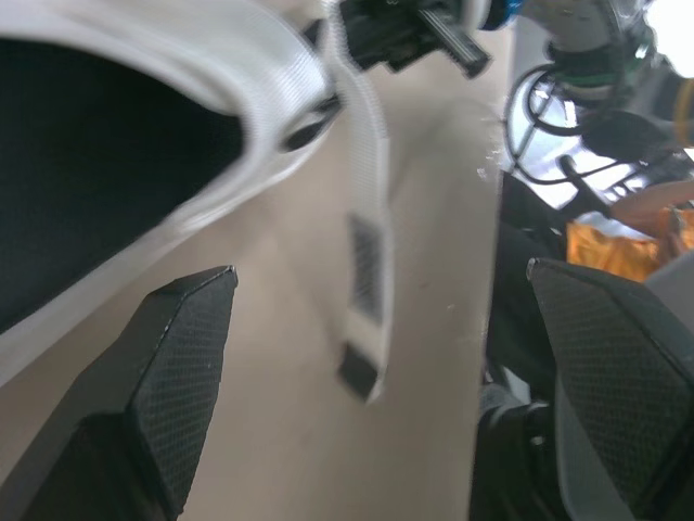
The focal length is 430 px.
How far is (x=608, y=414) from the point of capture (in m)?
0.072

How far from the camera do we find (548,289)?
0.316 ft

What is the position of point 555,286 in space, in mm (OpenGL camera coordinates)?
(45, -6, -92)

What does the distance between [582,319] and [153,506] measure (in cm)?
8.0

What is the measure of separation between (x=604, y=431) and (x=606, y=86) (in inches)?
11.75

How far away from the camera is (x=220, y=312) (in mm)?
93

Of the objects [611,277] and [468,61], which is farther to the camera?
[468,61]

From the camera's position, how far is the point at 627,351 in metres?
0.069

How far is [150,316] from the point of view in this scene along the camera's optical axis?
0.071 m

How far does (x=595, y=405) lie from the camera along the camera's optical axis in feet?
0.248

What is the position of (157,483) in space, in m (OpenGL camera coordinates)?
(-0.028, -0.033, -0.062)

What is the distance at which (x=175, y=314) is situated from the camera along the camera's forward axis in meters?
0.070

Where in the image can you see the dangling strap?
[364, 250]

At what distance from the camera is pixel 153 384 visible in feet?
0.201

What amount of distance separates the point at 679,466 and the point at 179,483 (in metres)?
0.074

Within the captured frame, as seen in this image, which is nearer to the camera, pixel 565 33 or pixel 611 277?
pixel 611 277

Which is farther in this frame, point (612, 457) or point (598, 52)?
point (598, 52)
